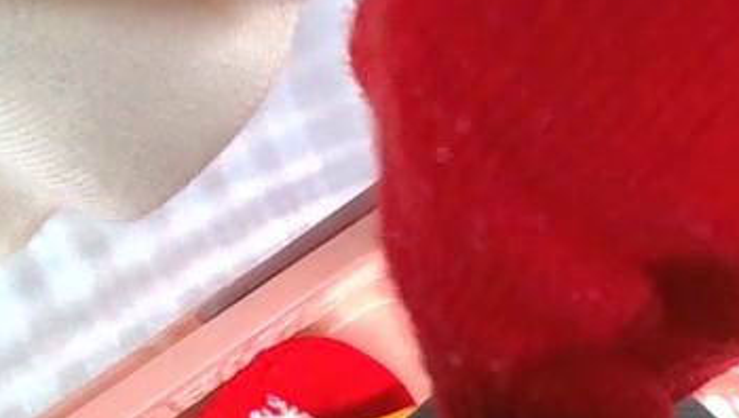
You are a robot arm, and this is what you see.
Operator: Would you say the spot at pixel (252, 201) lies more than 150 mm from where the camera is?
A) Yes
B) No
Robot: A
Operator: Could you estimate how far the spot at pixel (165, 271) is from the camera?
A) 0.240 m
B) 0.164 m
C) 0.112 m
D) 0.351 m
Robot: D
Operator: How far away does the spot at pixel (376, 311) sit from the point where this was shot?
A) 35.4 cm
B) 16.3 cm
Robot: A
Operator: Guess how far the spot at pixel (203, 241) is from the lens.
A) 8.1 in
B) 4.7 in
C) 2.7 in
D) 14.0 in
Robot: D
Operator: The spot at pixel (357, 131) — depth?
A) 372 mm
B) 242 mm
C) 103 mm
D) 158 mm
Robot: A
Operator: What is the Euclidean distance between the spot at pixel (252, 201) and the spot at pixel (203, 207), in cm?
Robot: 1.7 cm
